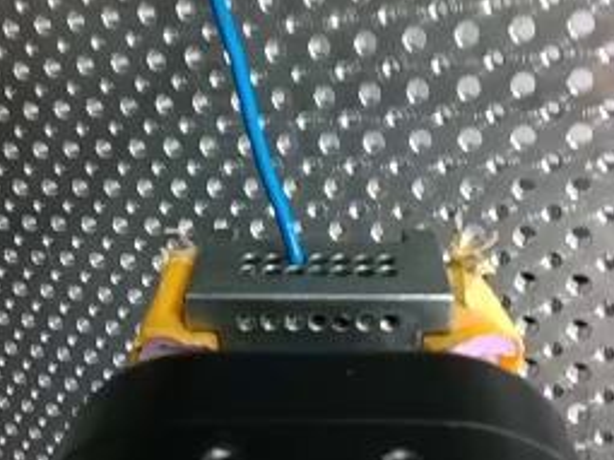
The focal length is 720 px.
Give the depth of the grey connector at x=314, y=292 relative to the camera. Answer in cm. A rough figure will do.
Seen from the camera, the grey connector at x=314, y=292 lies at a depth of 12 cm.

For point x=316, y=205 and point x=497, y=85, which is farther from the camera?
In terms of distance to the camera, between point x=316, y=205 and point x=497, y=85 the larger belongs to point x=316, y=205.

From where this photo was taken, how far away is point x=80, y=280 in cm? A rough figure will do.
From the viewpoint of this photo, point x=80, y=280 is 39 cm away.

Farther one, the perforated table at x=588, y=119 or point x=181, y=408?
Of the perforated table at x=588, y=119 and point x=181, y=408, the one sitting further away is the perforated table at x=588, y=119.

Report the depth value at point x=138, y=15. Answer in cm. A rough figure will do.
The depth of point x=138, y=15 is 32 cm.

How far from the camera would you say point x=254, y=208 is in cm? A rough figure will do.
The camera's distance to point x=254, y=208 comes out to 33 cm.

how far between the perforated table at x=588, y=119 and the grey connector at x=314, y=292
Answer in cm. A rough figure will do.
The Euclidean distance from the perforated table at x=588, y=119 to the grey connector at x=314, y=292 measures 18 cm.

